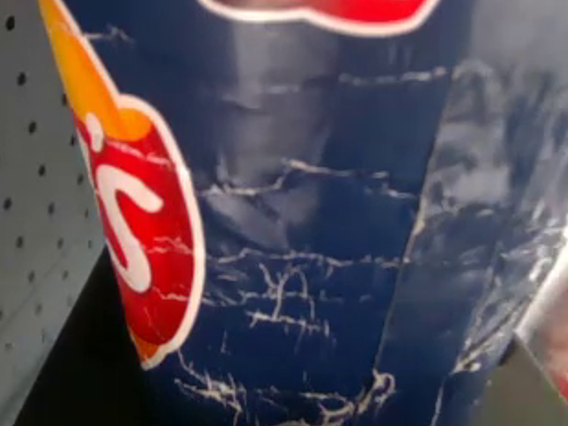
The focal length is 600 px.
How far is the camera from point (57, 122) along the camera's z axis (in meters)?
0.274

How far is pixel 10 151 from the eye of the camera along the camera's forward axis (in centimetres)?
24.8

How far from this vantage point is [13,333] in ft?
0.958

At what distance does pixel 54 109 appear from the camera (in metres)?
0.268

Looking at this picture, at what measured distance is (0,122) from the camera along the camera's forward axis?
0.777ft

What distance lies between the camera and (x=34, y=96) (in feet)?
0.827
